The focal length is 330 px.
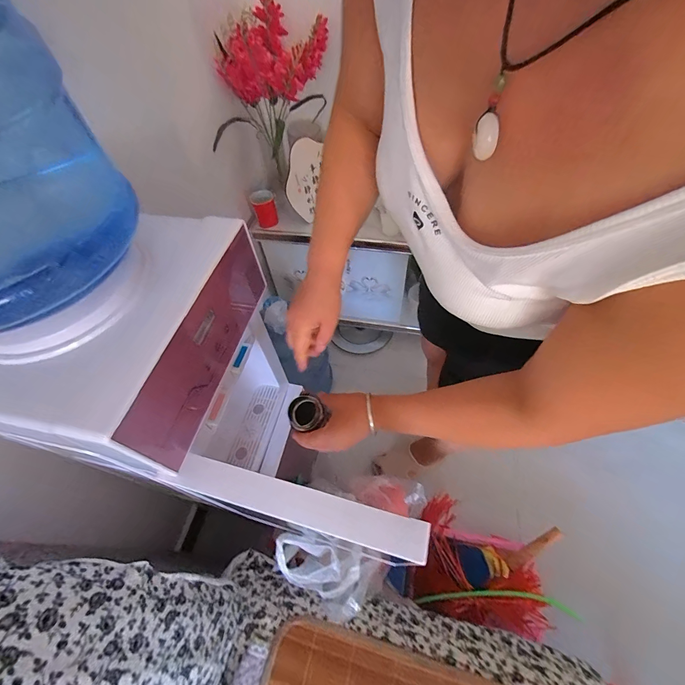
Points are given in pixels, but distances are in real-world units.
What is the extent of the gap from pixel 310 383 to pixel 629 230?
1.03 meters

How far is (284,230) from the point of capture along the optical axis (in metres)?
1.13

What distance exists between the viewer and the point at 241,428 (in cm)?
71.1

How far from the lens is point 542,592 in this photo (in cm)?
83.6

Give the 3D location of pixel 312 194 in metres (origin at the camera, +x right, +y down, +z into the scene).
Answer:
(-0.095, -0.469, 1.034)

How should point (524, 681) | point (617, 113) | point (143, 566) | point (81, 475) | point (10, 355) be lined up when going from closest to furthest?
point (617, 113) → point (10, 355) → point (143, 566) → point (524, 681) → point (81, 475)

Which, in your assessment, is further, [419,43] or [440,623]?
[440,623]

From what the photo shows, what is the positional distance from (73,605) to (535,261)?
56.2cm

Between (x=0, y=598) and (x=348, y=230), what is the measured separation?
556 millimetres

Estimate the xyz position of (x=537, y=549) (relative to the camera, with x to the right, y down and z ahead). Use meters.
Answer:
(0.534, 0.566, 0.892)

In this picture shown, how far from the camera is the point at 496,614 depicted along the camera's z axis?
0.83m

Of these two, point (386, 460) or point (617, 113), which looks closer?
point (617, 113)

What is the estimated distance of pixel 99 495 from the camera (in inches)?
30.34

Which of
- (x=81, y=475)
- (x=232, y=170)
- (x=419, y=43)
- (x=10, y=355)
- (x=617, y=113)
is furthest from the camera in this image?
(x=232, y=170)

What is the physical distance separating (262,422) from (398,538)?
46.3cm

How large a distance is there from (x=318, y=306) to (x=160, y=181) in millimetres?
696

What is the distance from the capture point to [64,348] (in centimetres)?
32.3

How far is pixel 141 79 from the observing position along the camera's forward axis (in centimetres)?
72.4

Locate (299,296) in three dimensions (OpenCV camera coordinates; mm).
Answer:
(-61, -65, 461)

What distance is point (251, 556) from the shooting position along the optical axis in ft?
2.25

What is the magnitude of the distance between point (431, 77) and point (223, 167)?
0.96 meters

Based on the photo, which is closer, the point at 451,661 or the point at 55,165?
the point at 55,165

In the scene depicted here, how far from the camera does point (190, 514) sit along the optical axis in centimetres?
99.7
